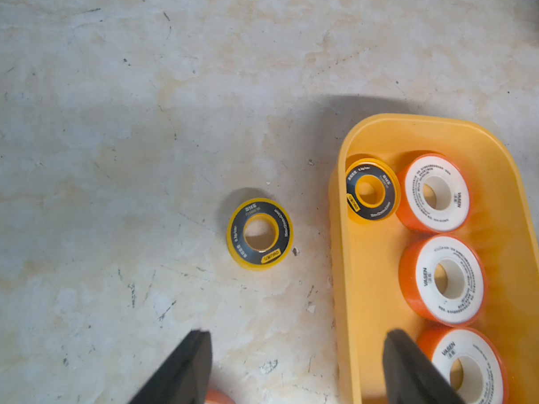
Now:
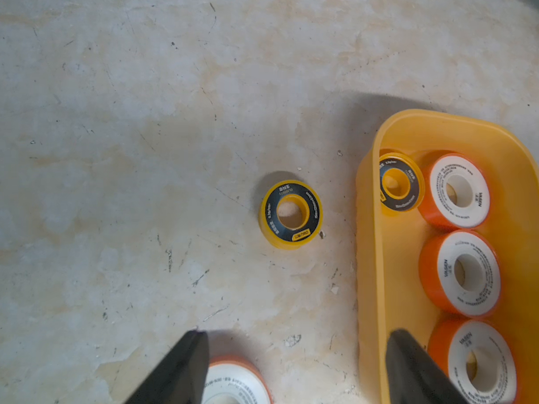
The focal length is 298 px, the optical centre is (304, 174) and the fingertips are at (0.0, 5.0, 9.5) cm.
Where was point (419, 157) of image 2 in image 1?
[394, 160]
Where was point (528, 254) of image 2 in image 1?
[510, 253]
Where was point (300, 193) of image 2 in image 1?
[268, 211]
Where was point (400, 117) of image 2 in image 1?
[368, 123]
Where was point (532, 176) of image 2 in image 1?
[510, 173]
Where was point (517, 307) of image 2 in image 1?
[501, 310]
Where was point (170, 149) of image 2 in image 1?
[127, 175]
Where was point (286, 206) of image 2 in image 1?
[256, 225]
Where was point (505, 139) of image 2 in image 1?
[482, 136]
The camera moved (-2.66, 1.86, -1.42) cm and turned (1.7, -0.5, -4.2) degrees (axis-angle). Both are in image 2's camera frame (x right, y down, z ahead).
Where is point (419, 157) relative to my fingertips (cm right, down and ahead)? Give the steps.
Same point in image 1: (394, 160)
Lens distortion: small
Without the rotation = (394, 160) rotated by (-1.7, 0.5, 4.2) degrees = (397, 176)
Parallax in x = 397 - 419 = -22 px
Pixels from centre = 397 - 304 = 93 px
Depth = (focal length * move right - pixels from centre * move ahead) / parallax = (298 * (-2.66) - 93 * (-1.42)) / (-22) = (-792.68 - (-132.06)) / (-22) = -660.62 / (-22) = 30.0 cm
Right of the camera = (x - centre x) * depth / focal length = (419 - 304) * 30.0 / 298 = 11.6 cm
Down from the camera = (y - centre y) * depth / focal length = (157 - 174) * 30.0 / 298 = -1.7 cm
Offset = (right, down, depth) - fingertips = (11.6, -1.7, 30.0) - (0.0, 5.0, 9.5) = (11.6, -6.7, 20.5) cm
Is that point where the fingertips would close? no
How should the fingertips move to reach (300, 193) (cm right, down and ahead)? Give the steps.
Same point in image 1: (268, 211)
Lens distortion: small
Without the rotation = (268, 211) rotated by (-1.7, 0.5, 4.2) degrees = (268, 217)
Parallax in x = 268 - 300 = -32 px
Pixels from centre = 268 - 304 = -36 px
Depth = (focal length * move right - pixels from centre * move ahead) / parallax = (298 * (-2.66) - (-36) * (-1.42)) / (-32) = (-792.68 - 51.12) / (-32) = -843.8 / (-32) = 26.4 cm
Right of the camera = (x - centre x) * depth / focal length = (300 - 304) * 26.4 / 298 = -0.4 cm
Down from the camera = (y - centre y) * depth / focal length = (193 - 174) * 26.4 / 298 = 1.7 cm
Offset = (right, down, depth) - fingertips = (-0.4, 1.7, 26.4) - (0.0, 5.0, 9.5) = (-0.4, -3.3, 16.9) cm
Is that point where the fingertips would close? no
